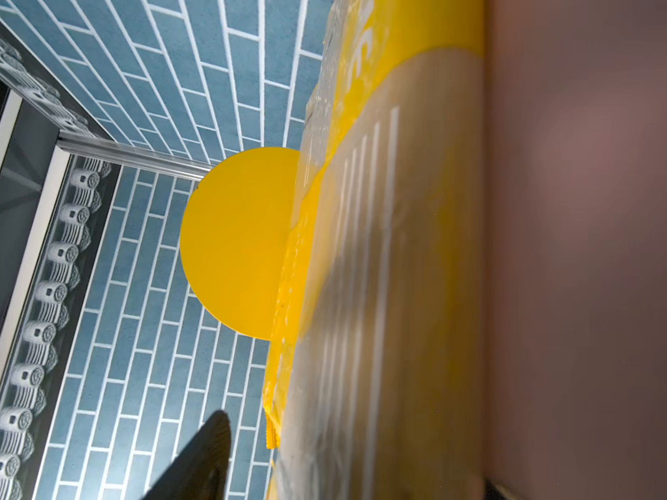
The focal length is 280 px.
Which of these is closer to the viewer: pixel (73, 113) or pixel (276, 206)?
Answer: pixel (276, 206)
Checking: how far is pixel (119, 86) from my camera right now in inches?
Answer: 16.3
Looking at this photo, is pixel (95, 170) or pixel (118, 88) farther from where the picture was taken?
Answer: pixel (95, 170)
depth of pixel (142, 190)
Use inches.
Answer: 24.2
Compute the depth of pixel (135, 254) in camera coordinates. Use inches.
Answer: 23.3
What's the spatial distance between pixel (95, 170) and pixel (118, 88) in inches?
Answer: 10.8
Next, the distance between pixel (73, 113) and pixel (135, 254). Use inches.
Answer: 10.5
